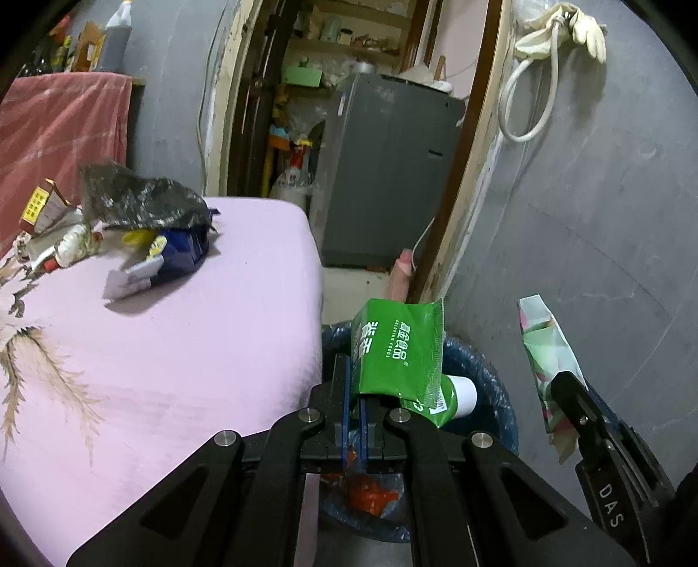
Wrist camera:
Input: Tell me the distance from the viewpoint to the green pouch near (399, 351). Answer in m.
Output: 0.098 m.
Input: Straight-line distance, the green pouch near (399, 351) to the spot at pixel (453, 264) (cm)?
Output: 78.0 cm.
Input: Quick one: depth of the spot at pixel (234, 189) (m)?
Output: 0.685 m.
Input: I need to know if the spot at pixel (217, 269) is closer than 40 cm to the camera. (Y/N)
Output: Y.
